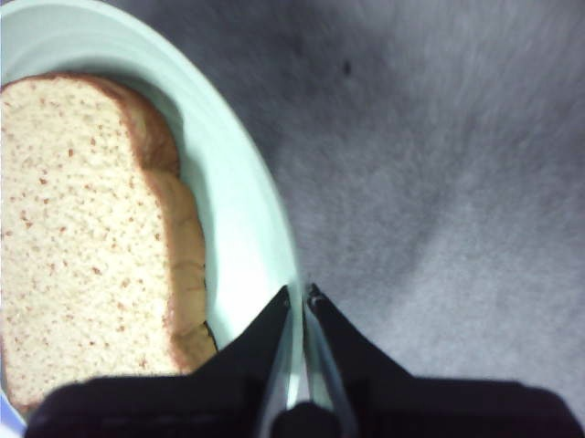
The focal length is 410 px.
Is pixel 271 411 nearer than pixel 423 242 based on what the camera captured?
Yes

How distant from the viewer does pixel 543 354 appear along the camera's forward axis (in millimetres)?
172

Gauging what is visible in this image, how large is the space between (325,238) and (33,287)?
0.123 m

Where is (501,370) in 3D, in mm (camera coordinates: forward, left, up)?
(179, -87, -66)

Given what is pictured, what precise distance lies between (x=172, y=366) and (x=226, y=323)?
0.079 ft

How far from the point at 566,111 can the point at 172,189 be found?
148 mm

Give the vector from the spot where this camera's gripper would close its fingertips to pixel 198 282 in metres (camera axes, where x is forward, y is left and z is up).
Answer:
(0.024, 0.038, 0.001)

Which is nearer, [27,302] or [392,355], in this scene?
[27,302]

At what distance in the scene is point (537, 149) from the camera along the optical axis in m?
0.160

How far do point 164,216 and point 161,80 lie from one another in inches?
1.86

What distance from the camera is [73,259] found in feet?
0.513

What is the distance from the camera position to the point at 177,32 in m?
0.199

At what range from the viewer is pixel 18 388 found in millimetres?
179

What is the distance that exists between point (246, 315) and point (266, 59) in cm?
11.4

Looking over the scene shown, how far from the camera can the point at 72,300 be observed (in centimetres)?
16.0

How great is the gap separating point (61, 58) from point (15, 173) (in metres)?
0.047

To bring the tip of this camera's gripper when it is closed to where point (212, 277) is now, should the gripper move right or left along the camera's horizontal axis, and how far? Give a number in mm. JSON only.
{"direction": "left", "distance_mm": 34}

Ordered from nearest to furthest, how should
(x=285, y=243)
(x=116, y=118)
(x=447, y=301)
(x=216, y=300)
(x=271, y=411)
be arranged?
(x=271, y=411), (x=285, y=243), (x=116, y=118), (x=216, y=300), (x=447, y=301)

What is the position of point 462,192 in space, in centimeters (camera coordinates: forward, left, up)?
(17.1, -6.7, 1.1)

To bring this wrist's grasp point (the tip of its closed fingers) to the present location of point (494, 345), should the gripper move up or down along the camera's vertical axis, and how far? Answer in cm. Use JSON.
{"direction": "down", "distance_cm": 2.9}

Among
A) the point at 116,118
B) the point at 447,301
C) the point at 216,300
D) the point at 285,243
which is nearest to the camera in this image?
the point at 285,243

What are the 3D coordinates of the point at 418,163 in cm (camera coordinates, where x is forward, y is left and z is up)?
(17.5, -5.0, 2.3)

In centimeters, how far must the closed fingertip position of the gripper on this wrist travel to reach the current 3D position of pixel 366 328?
7.4

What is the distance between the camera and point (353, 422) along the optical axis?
2.74 inches

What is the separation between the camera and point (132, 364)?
15.4cm

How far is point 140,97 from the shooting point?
0.484ft

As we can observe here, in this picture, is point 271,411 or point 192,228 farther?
point 192,228
